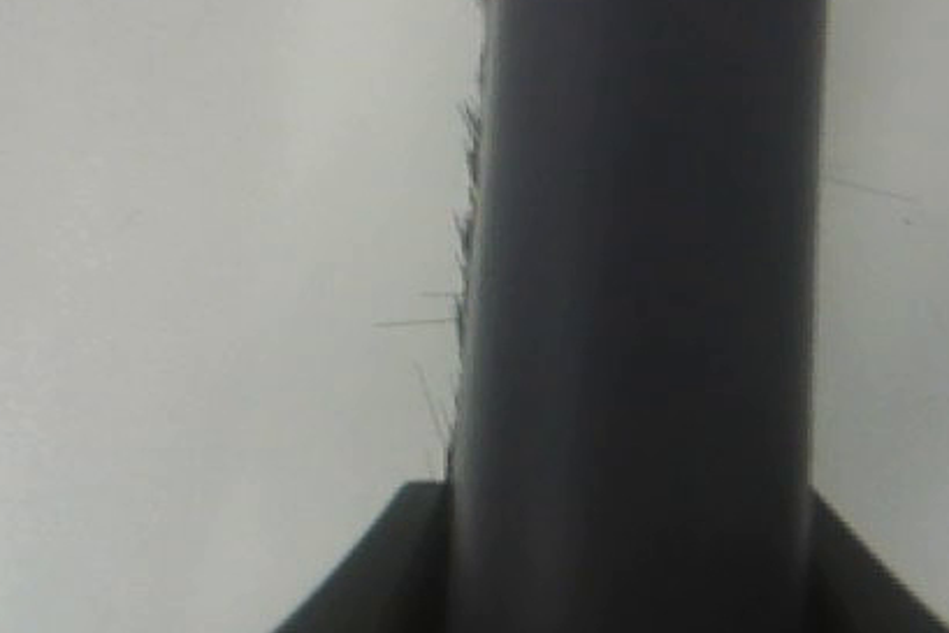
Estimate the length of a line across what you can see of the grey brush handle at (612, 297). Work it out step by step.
Real span ~ 3.2 cm
Endpoints: (473, 292), (812, 305)
Span in the image = sqrt((812 - 473)**2 + (305 - 292)**2) = 339 px
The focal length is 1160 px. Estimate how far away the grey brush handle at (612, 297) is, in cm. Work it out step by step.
Distance = focal length * real span / span in the image = 1160 * 3.2 / 339 = 10.9 cm
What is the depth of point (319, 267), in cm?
23.7
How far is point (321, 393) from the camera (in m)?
0.238
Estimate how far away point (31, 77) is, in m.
0.222
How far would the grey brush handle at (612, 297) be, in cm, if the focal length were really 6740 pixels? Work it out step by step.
Distance = focal length * real span / span in the image = 6740 * 3.2 / 339 = 63.6 cm
